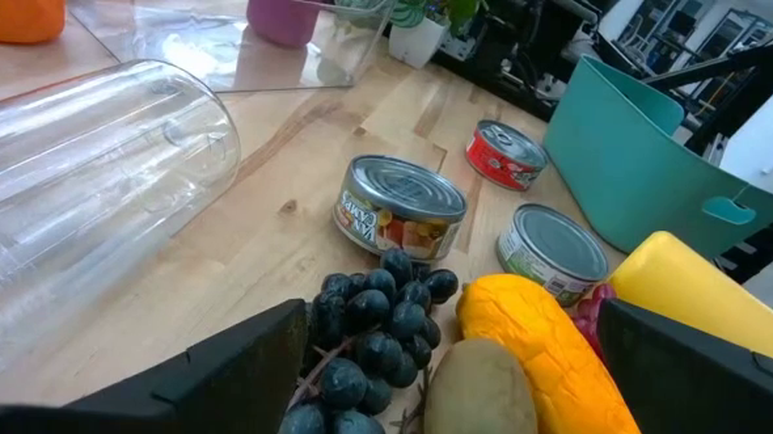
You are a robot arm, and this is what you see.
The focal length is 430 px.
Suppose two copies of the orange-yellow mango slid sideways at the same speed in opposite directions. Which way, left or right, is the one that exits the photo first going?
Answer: right
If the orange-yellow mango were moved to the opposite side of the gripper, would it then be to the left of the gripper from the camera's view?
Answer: yes
